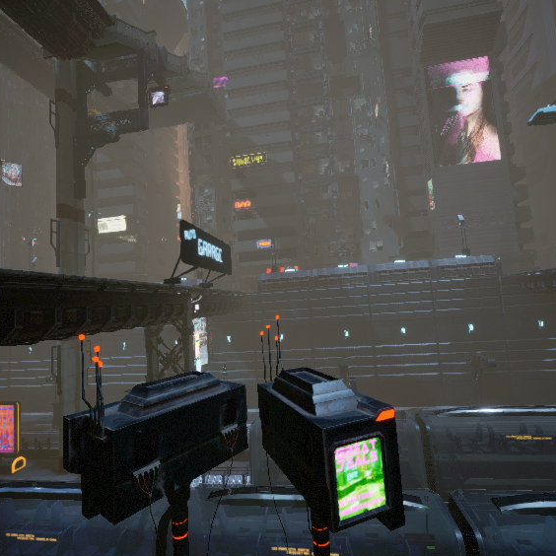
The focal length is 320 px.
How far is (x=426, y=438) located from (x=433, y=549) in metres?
5.06

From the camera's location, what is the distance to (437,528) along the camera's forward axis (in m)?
9.78

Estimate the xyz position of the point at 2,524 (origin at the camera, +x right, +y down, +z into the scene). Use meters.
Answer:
(-9.96, 8.92, 11.34)

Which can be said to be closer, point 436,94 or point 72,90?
point 72,90

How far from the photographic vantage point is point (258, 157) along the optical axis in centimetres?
4420

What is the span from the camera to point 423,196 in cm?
4528

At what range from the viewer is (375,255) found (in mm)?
44217

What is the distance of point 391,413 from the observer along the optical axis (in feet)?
14.1

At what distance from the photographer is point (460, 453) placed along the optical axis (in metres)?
15.1

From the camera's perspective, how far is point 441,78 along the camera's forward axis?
2312 inches

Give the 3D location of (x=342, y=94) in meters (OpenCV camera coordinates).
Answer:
(9.83, -28.05, 48.00)

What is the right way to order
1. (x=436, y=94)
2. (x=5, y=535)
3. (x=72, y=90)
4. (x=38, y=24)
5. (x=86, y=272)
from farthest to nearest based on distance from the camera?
(x=436, y=94) > (x=86, y=272) > (x=72, y=90) > (x=38, y=24) > (x=5, y=535)

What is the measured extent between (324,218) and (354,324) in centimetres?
2046

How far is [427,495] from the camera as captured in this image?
45.9ft

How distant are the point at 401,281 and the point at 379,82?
3163cm

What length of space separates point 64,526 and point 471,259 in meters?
35.1

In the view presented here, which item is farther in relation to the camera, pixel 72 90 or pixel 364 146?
pixel 364 146

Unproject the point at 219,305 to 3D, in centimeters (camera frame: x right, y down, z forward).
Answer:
(-483, 221, 2594)

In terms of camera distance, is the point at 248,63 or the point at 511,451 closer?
the point at 511,451

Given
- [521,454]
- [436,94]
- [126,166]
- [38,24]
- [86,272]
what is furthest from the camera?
[436,94]

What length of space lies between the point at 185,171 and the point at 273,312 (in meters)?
59.9

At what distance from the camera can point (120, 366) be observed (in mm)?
35131

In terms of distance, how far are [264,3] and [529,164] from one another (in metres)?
59.3
